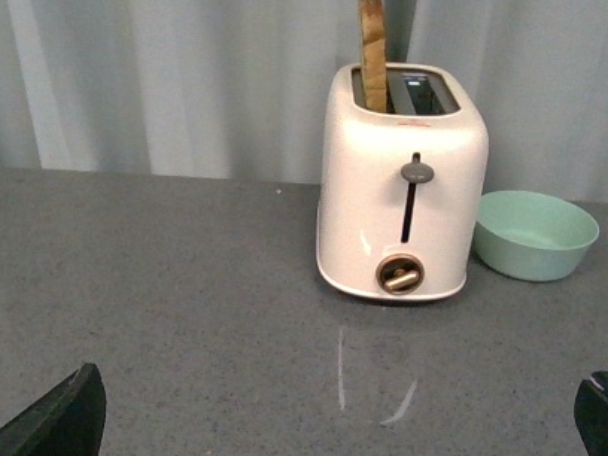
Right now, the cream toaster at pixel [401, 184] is thirty-seven centimetres from the gripper tips.
